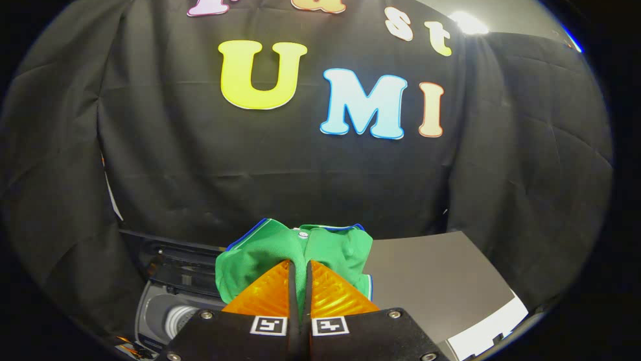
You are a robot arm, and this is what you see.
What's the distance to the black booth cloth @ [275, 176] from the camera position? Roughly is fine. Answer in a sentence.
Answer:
The depth at the black booth cloth @ [275, 176] is 82 cm.
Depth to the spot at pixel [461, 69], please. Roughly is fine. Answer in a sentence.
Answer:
In this image, the depth of the spot at pixel [461, 69] is roughly 82 cm.
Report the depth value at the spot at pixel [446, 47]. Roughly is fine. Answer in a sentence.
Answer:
The depth at the spot at pixel [446, 47] is 76 cm.
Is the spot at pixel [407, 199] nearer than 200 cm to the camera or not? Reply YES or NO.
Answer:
YES
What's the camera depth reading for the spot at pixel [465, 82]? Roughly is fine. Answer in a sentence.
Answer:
From the lens, the spot at pixel [465, 82] is about 84 cm away.
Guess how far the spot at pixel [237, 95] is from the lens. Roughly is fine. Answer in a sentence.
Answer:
The distance between the lens and the spot at pixel [237, 95] is 66 cm.
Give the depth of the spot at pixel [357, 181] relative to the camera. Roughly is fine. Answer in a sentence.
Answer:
The distance from the camera to the spot at pixel [357, 181] is 92 cm.
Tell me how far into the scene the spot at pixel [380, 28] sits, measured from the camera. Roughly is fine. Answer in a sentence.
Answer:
Looking through the camera, the spot at pixel [380, 28] is about 66 cm away.
